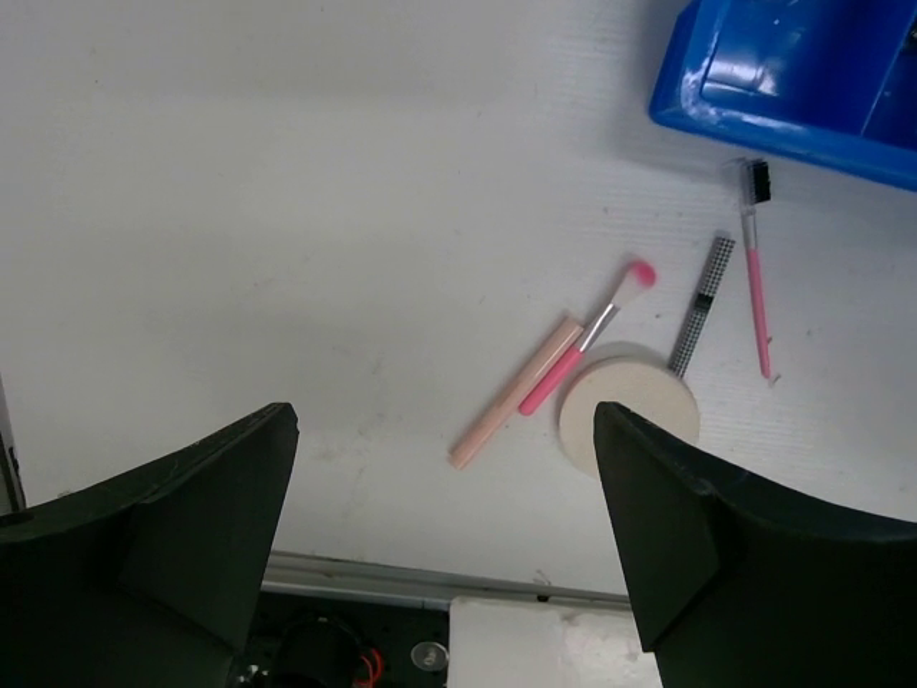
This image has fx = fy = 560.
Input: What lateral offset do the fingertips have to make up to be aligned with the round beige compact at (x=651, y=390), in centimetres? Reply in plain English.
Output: I need to move sideways to line up with the round beige compact at (x=651, y=390), and the move is 12.8 cm to the right.
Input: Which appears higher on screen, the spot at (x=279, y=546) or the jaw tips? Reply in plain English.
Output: In the camera image, the jaw tips appear higher than the spot at (x=279, y=546).
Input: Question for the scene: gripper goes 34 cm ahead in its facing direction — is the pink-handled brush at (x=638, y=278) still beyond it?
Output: No
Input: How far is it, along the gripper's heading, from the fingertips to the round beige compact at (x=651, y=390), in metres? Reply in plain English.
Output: The along-axis distance from the fingertips to the round beige compact at (x=651, y=390) works out to 0.126 m.
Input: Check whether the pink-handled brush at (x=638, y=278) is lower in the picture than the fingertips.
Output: No.
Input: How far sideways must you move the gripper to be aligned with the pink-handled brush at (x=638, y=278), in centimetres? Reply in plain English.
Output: Centering the tool tip on the pink-handled brush at (x=638, y=278) calls for a sideways translation of 11.4 cm to the right.
